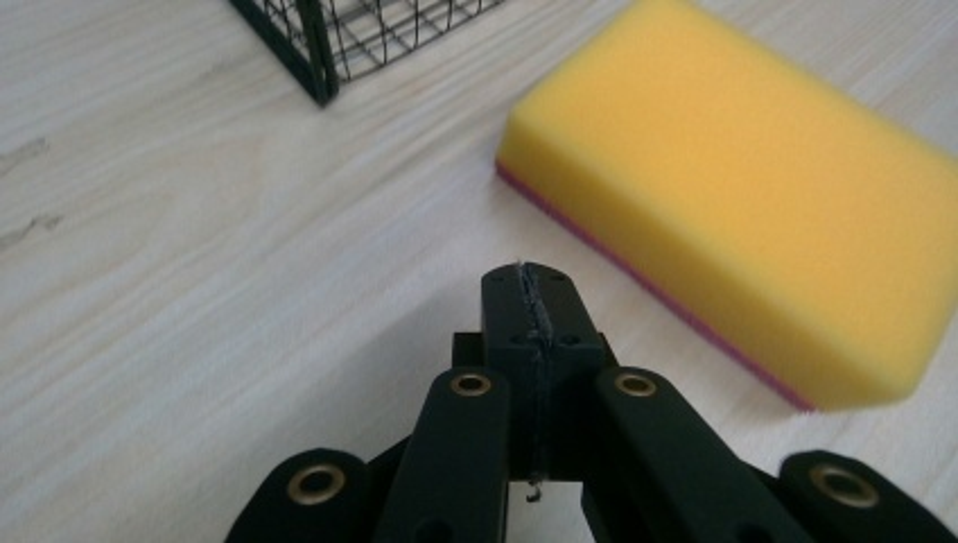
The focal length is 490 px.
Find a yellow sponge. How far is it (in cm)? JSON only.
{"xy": [760, 197], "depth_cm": 12.0}
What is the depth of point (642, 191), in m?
0.119
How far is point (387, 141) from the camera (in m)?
0.153
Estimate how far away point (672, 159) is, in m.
0.122
